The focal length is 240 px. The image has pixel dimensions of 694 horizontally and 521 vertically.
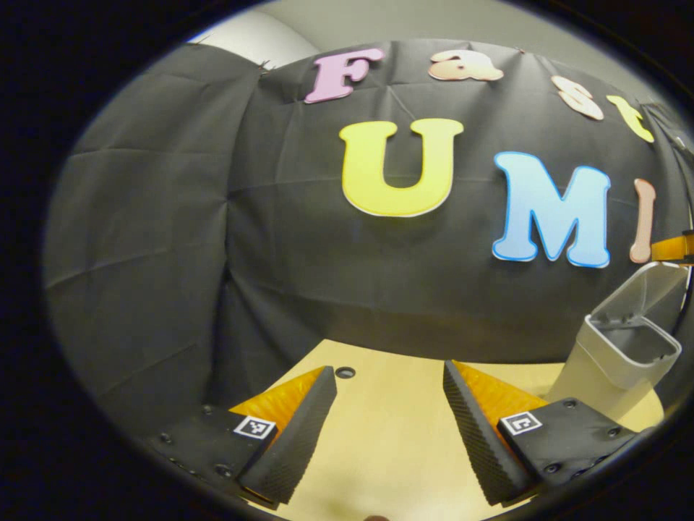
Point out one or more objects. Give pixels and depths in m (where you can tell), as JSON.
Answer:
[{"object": "grey garbage bin", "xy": [607, 365]}, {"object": "pale wooden table", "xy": [386, 435], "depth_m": 0.335}]

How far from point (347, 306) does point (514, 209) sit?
1.942 ft

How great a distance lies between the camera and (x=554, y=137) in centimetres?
36.0

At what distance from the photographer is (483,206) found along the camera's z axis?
1.708 ft

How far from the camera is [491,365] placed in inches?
20.63

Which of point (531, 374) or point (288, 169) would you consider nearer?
point (531, 374)

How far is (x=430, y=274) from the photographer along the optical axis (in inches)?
23.69

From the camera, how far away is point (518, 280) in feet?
1.558

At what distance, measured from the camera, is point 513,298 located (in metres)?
0.486

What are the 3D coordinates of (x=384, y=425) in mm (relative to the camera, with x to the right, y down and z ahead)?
(60, 393, 365)

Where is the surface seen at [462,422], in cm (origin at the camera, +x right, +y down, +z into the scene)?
(5.3, 9.3, 7.8)

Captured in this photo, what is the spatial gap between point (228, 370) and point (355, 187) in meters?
0.981

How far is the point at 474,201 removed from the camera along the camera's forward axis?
0.529 m

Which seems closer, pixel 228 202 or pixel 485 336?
pixel 485 336

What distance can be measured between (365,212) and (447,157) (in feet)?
0.964

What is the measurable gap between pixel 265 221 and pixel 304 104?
0.553m

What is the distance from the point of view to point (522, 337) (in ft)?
1.540

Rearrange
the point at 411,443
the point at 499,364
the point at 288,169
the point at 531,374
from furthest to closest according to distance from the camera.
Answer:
1. the point at 288,169
2. the point at 499,364
3. the point at 531,374
4. the point at 411,443
